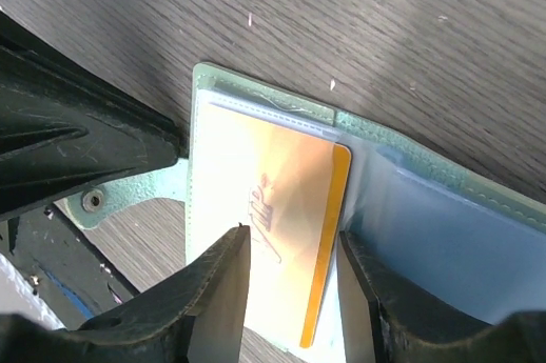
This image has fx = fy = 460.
(1) What distance separates the orange credit card @ (269, 172) from the camera (centimetres)? Just the number.
Solution: 15.3
(2) How far to the left or right of where the gripper is pointing is the orange credit card @ (269, 172) (centimetres)?
Solution: left by 0.7
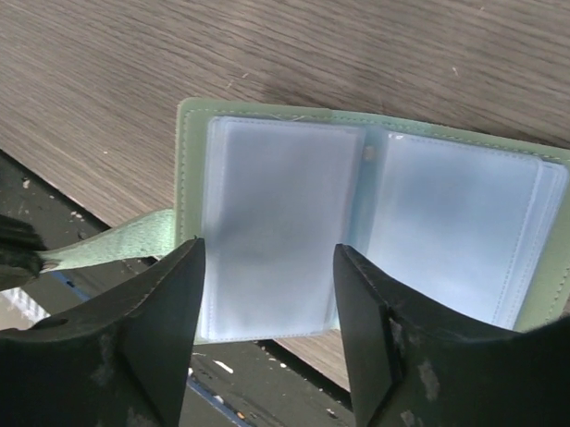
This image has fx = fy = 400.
(3) What distance separates the sage-green card holder @ (468, 209) from the camera (centimetres)? Just the number.
Solution: 14.2
(4) How far to the left or right of where the gripper is pointing is the sage-green card holder @ (468, 209) (centimetres)?
Solution: right by 7.3
